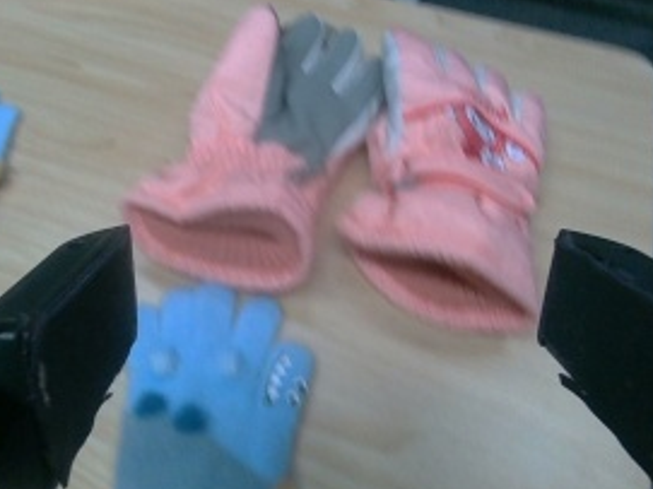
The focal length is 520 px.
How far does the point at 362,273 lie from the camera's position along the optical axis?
272 millimetres

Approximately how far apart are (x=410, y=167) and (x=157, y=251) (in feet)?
0.432

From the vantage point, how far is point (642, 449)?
0.074m

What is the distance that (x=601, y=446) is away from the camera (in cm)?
22.9

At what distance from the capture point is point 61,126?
325 mm

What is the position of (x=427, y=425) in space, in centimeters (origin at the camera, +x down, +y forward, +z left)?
(7.7, 22.8, -4.3)

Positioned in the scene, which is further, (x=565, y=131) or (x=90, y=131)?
(x=565, y=131)

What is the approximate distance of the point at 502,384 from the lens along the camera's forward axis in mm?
242

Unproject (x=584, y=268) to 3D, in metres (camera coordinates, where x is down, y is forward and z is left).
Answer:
(0.004, 0.084, -0.040)

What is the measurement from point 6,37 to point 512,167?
1.242 ft

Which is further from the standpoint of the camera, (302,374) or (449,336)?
(449,336)

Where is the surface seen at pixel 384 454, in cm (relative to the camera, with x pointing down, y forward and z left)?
(8.7, 22.0, -2.3)

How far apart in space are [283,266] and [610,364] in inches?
6.99

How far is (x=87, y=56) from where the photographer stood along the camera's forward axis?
1.219 ft

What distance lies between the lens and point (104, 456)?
0.686 ft

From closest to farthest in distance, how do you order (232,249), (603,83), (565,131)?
1. (232,249)
2. (565,131)
3. (603,83)

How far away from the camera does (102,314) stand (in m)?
0.079

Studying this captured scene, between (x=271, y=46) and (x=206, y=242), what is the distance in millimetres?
125

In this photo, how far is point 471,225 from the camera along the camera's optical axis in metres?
0.232

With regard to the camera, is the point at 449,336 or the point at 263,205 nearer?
the point at 263,205

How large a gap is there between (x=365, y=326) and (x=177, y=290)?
94 millimetres

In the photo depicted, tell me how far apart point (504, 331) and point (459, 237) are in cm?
6.1

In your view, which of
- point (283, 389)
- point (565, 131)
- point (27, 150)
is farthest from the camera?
point (565, 131)
